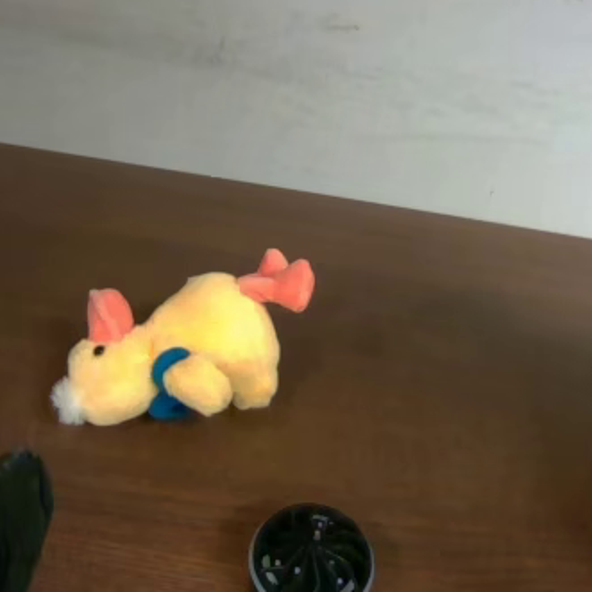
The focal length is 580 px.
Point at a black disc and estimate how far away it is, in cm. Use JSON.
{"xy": [312, 555], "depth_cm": 23.7}
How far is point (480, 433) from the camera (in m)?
0.35
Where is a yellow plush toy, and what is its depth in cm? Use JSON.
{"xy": [169, 367], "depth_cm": 30.0}
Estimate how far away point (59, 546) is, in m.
0.25
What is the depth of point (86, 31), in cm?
55.5
